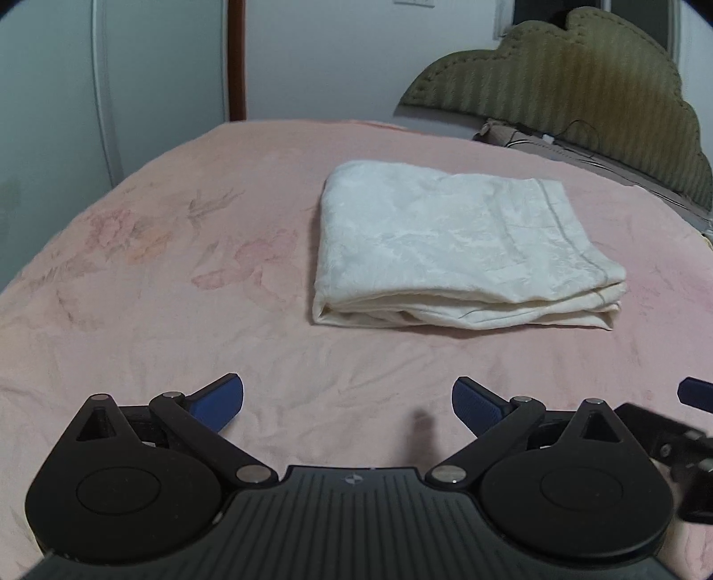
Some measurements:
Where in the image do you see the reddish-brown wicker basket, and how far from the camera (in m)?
No reddish-brown wicker basket in this image.
Locate a padded olive headboard with one point.
(579, 85)
In three-dimensional space, how far apart are point (330, 193) and point (256, 238)? I need it in m.
0.08
Distance from camera: which is greater, point (363, 377) or point (306, 250)?
point (306, 250)
